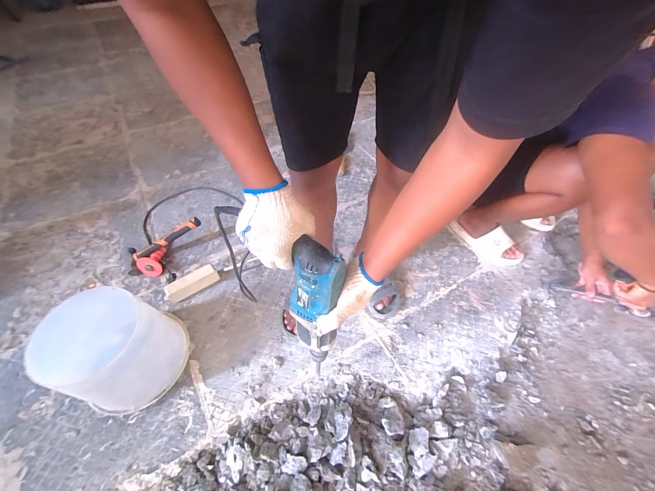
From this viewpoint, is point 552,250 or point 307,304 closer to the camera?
point 307,304

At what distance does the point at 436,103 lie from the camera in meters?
0.45

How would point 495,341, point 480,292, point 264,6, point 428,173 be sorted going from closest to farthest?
1. point 428,173
2. point 264,6
3. point 495,341
4. point 480,292

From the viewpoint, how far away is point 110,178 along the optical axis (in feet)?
4.15

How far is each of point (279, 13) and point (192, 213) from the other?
890 millimetres

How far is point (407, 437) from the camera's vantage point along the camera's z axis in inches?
27.44

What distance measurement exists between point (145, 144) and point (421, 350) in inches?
63.20

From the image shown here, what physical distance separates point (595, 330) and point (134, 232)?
1.65 m

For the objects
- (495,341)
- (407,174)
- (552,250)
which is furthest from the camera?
(552,250)

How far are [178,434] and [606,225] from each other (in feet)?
3.47

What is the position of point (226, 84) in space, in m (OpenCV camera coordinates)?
(-0.121, -0.194, 0.332)

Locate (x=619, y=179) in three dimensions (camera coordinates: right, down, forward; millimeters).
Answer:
(560, -127, 531)

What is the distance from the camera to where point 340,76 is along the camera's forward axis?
44.2 centimetres

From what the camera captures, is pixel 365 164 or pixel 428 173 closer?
pixel 428 173

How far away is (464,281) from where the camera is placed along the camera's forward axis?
955 millimetres

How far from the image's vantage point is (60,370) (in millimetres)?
552

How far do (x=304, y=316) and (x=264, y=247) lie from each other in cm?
16.6

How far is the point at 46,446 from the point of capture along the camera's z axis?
66.4cm

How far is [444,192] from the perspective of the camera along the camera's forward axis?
0.33 meters

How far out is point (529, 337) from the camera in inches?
34.26

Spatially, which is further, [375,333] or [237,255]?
[237,255]

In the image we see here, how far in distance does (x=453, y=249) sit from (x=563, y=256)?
434 mm

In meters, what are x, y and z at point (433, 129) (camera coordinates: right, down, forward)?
(0.182, -0.200, 0.475)
